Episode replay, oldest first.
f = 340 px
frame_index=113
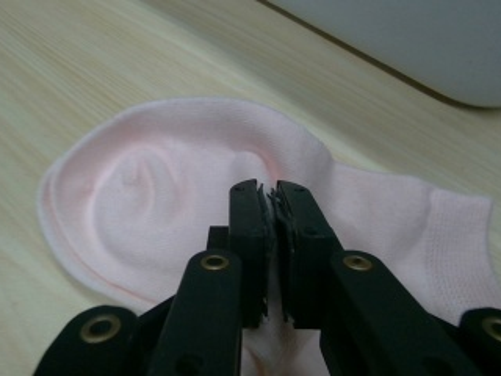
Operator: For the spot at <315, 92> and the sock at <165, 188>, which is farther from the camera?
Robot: The spot at <315, 92>.
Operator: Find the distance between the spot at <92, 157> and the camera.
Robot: Approx. 5.4 inches.
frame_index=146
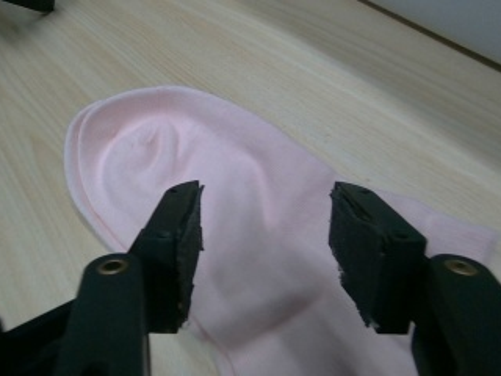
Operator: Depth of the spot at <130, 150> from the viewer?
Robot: Approx. 6.6 inches.
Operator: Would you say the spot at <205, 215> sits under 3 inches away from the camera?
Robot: No.
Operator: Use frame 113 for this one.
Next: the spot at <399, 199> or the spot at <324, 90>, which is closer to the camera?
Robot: The spot at <399, 199>.
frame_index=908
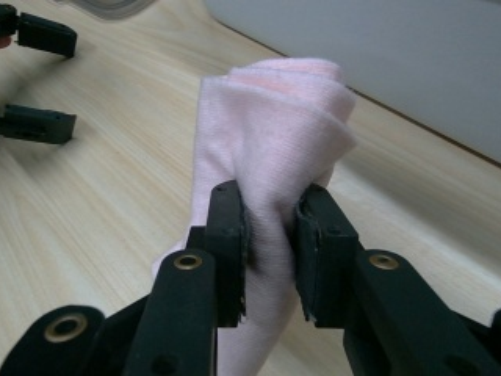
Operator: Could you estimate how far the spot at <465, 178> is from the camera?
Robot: Approx. 6.3 inches.
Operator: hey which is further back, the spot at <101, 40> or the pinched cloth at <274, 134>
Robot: The spot at <101, 40>.
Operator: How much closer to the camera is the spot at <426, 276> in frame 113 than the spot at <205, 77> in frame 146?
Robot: 2.4 inches.
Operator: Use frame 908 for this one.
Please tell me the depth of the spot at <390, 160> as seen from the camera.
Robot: Approx. 6.8 inches.
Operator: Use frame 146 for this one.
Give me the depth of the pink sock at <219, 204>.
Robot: Approx. 5.8 inches.
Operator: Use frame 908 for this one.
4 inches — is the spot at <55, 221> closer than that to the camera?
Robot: No.
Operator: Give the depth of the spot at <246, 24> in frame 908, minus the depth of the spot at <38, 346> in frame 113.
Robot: 3.9 inches.
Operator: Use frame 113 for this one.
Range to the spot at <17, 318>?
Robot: Approx. 4.9 inches.
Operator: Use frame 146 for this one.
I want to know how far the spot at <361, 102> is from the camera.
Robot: Approx. 6.4 inches.
